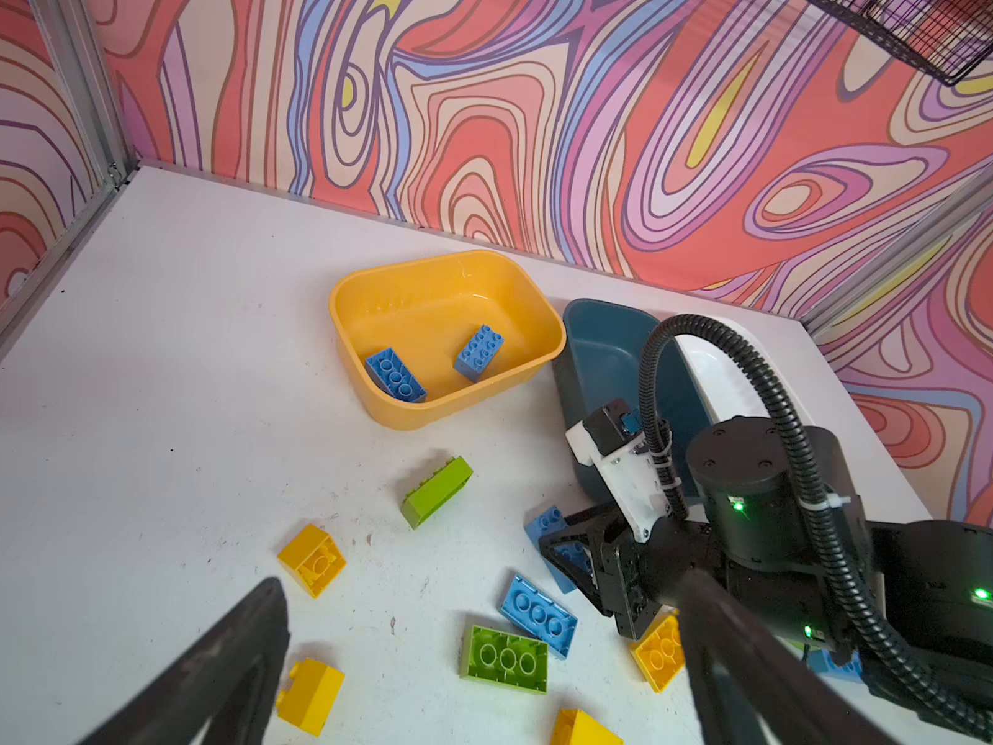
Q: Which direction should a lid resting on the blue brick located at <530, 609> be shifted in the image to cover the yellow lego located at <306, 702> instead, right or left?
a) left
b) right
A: a
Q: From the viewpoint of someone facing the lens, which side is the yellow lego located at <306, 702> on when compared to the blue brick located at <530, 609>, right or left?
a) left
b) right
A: b
